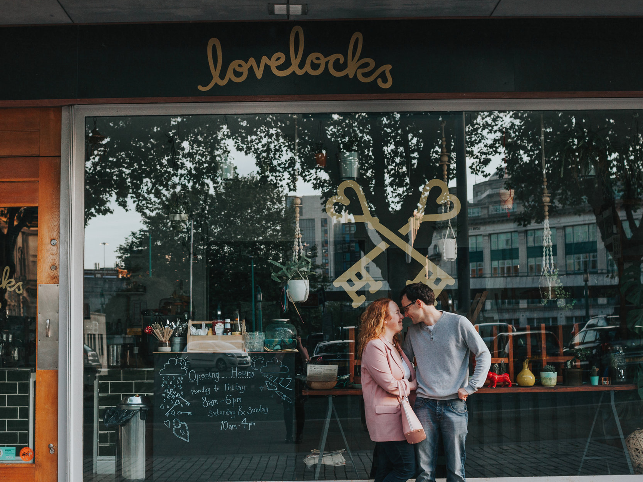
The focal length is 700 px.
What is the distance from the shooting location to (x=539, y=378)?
5.95m

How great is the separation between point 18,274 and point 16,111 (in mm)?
1314

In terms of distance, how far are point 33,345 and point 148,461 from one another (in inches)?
50.8

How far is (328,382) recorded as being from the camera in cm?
574

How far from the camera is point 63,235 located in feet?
17.7

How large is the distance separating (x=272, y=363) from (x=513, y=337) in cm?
204

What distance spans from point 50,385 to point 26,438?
1.49 ft

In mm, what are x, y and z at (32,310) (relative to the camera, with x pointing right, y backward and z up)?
(-2298, -5430, -556)

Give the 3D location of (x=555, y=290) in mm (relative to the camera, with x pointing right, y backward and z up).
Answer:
(1970, -6001, -415)

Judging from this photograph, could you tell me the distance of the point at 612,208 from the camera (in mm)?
6101

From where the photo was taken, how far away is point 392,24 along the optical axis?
5493 mm

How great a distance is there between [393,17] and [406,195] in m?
1.46

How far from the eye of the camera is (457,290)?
585 centimetres

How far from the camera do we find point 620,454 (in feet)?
18.9

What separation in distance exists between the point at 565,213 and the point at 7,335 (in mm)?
4755

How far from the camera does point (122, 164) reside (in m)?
5.72

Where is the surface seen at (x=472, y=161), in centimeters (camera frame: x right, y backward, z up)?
(128, -599, 67)

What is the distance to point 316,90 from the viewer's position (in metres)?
5.44
